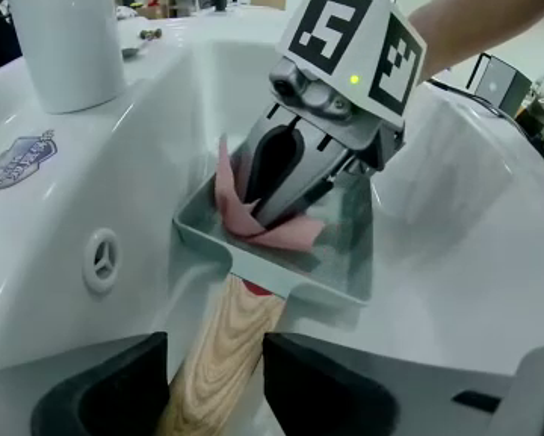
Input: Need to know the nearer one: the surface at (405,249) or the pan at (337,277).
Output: The pan at (337,277).
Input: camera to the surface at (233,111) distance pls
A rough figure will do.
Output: Around 293 millimeters.
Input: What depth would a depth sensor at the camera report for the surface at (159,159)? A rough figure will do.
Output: Around 137 millimeters.
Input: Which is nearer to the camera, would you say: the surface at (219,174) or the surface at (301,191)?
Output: The surface at (301,191).
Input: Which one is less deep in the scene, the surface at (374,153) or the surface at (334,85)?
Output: The surface at (334,85).
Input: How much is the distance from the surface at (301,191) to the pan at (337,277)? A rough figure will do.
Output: Around 86 millimeters.
